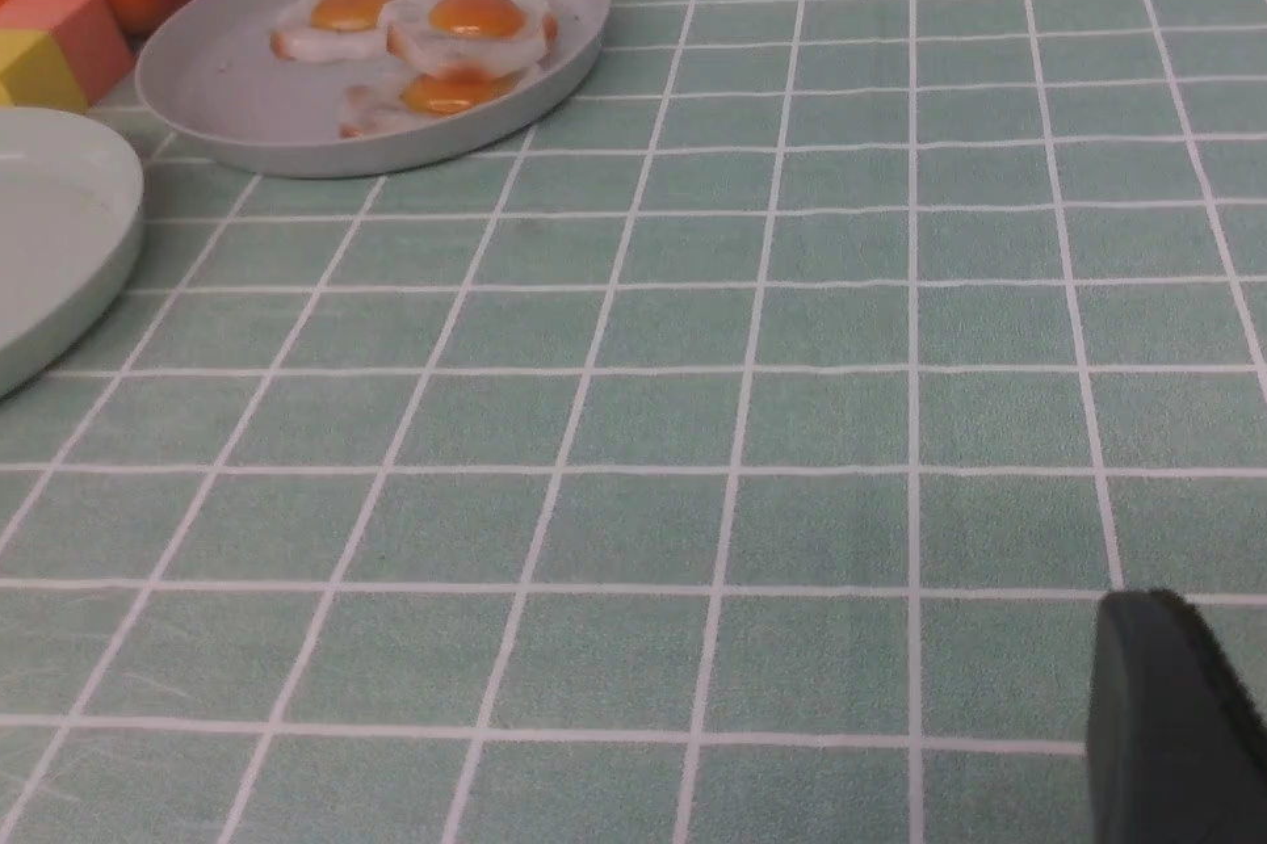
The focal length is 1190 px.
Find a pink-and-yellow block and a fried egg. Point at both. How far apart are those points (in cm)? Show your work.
Pink-and-yellow block: at (41, 58), depth: about 47.1 cm
Fried egg: at (473, 28), depth: about 48.9 cm
Gap in the image plane: about 16.6 cm
Depth gap = 48.9 - 47.1 = 1.8 cm
Distance = sqrt(gap in the image plane^2 + depth gap^2) = sqrt(16.6^2 + 1.8^2) = 16.7 cm
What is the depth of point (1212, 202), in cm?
39.5
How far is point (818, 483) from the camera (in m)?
0.316
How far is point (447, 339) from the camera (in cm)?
37.1
